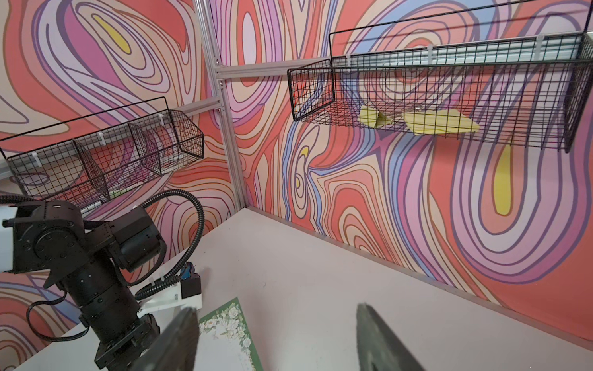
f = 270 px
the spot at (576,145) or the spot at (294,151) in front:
The spot at (576,145)
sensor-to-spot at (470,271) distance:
24.4 inches
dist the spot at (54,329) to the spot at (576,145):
43.8 inches
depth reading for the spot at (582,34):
13.8 inches
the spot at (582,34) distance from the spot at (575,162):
7.6 inches
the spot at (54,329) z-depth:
24.9 inches
